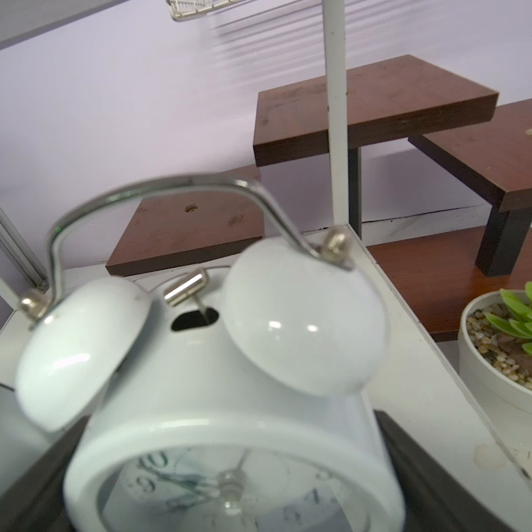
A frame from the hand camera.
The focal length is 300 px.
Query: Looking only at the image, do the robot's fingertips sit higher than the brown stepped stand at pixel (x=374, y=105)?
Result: no
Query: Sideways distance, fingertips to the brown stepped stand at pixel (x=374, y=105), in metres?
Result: right 0.101m
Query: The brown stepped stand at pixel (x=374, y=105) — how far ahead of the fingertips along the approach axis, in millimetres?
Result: 172mm
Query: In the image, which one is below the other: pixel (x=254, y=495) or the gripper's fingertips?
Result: pixel (x=254, y=495)
